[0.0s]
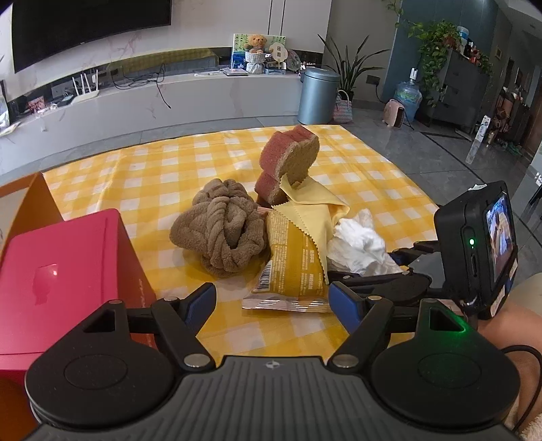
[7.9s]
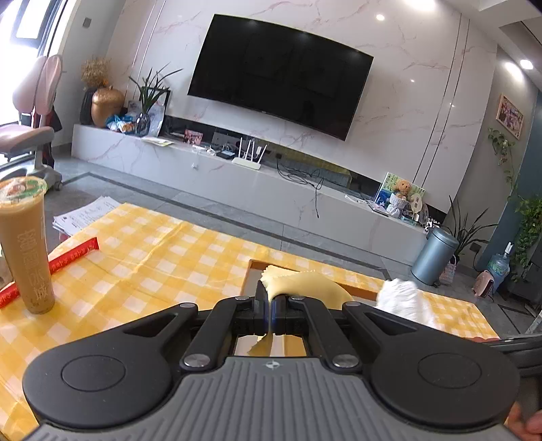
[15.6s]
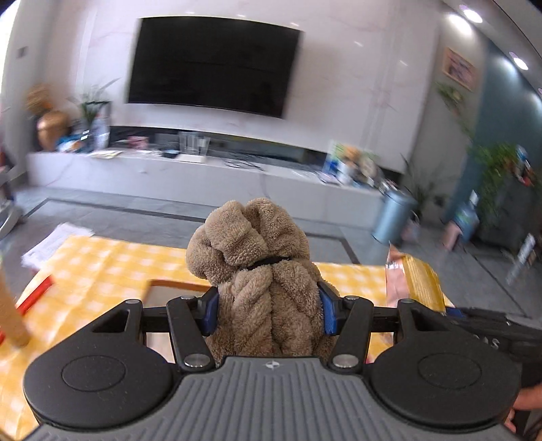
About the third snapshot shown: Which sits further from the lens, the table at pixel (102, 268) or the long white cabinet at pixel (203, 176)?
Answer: I think the long white cabinet.
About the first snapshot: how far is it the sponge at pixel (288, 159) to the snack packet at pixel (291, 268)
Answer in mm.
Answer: My estimate is 111 millimeters.
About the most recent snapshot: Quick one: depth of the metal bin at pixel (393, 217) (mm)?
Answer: Somewhere near 1624 millimeters.
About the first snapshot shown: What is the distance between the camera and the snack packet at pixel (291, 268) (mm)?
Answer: I'd say 222 millimeters.
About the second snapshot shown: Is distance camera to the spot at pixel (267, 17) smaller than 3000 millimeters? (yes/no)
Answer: yes
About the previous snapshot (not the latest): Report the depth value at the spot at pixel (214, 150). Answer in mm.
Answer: It's roughly 1691 millimeters from the lens.
